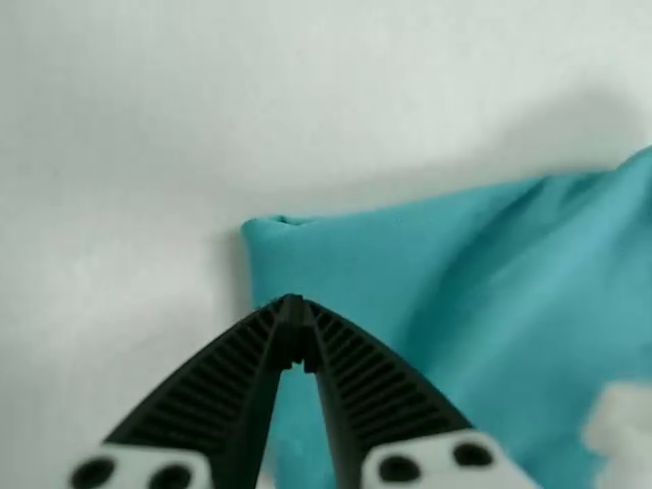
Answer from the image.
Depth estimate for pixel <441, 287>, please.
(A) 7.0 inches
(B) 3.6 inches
A
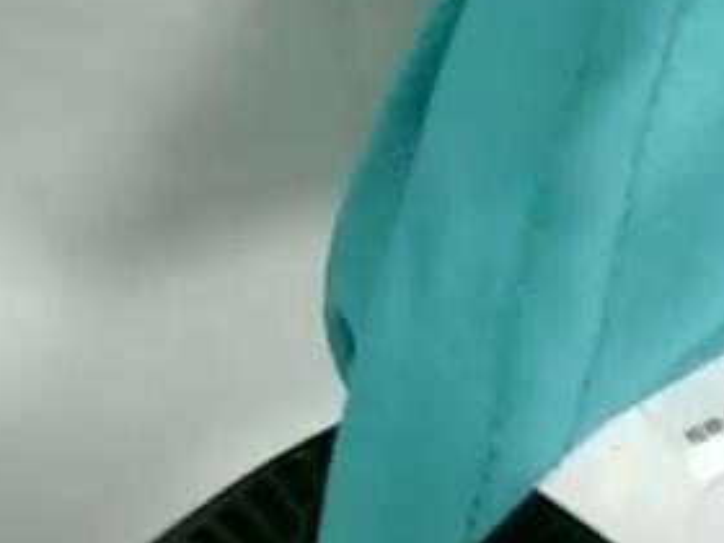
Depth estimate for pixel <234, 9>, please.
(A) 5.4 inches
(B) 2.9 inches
A
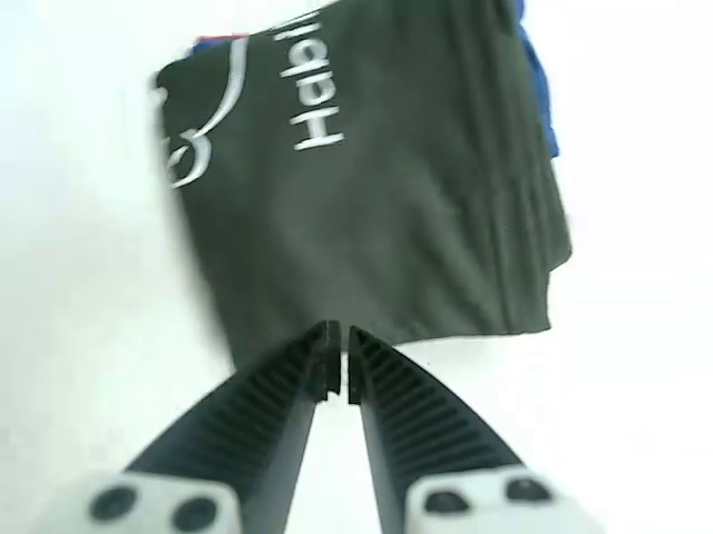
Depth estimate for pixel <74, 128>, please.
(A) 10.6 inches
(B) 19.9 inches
A
